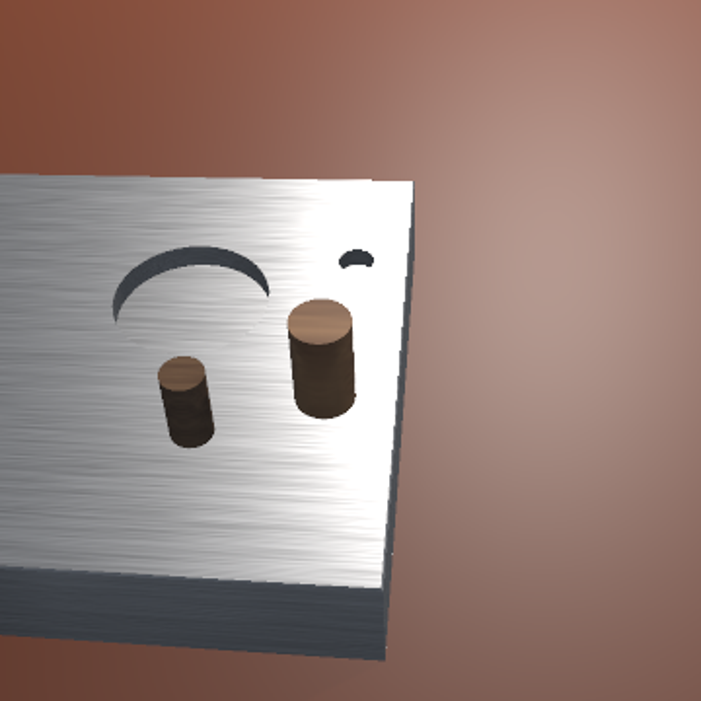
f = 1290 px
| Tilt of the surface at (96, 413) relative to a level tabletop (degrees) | 0 |
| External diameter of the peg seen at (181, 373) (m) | 0.01 |
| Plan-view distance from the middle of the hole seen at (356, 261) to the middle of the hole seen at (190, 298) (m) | 0.05 |
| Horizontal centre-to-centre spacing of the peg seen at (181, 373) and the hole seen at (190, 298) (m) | 0.05 |
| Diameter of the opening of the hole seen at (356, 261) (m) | 0.01 |
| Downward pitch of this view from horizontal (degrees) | 46 |
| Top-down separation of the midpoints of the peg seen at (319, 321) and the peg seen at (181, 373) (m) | 0.03 |
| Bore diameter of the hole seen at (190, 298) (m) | 0.04 |
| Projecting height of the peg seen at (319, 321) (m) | 0.03 |
